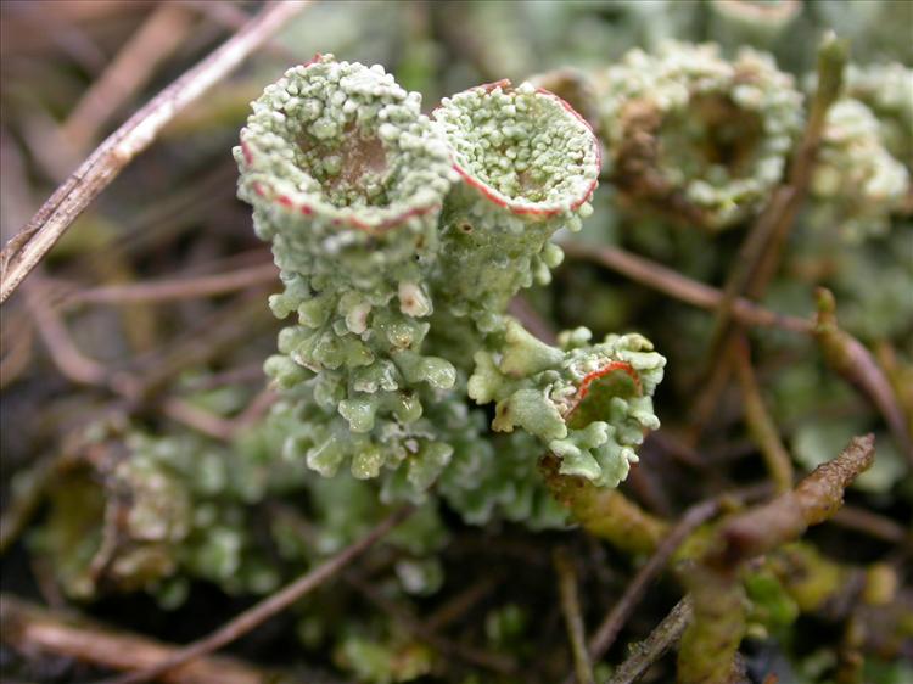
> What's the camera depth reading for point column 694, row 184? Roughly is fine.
Roughly 0.06m.
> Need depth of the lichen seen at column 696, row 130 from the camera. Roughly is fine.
Roughly 0.06m.
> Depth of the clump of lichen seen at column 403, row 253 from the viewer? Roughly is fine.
Roughly 0.04m.
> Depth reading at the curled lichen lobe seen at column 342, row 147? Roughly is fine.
Roughly 0.04m.
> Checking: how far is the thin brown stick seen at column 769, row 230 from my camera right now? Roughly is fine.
Roughly 0.06m.
